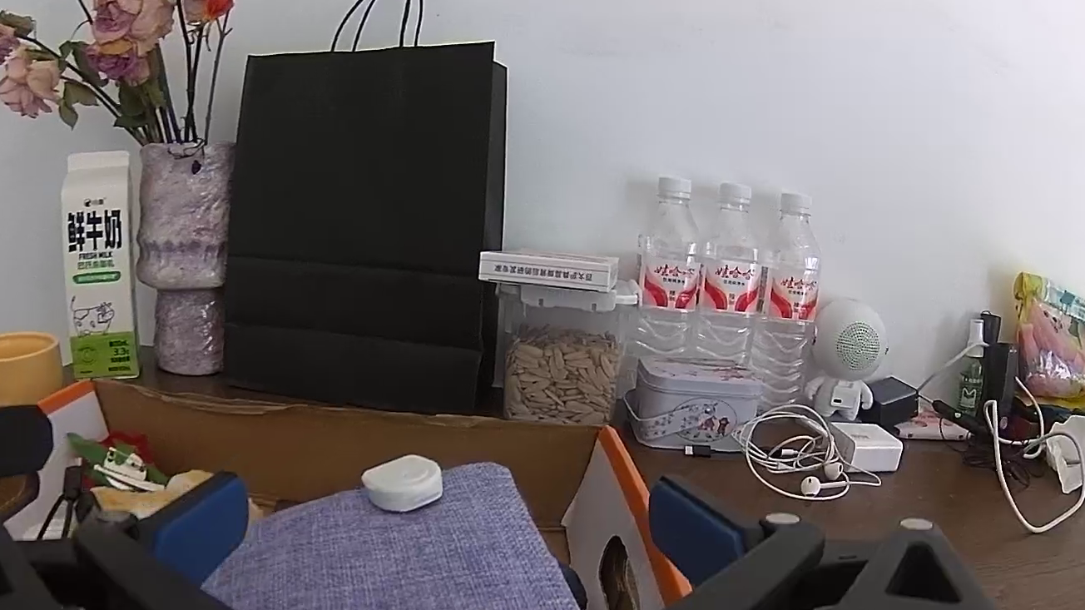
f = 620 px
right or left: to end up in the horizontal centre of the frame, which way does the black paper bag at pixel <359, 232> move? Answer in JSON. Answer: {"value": "right"}
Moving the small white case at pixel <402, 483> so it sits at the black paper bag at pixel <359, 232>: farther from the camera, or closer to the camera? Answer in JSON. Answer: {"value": "farther"}
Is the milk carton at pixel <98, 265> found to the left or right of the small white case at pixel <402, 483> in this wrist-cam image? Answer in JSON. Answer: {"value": "left"}
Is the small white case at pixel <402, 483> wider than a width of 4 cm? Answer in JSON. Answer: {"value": false}
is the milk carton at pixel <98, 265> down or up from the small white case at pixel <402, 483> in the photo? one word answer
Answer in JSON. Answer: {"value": "up"}
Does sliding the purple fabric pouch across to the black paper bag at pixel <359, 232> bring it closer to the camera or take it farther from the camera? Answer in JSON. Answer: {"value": "farther"}
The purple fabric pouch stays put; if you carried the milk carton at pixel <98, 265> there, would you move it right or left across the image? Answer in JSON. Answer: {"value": "right"}
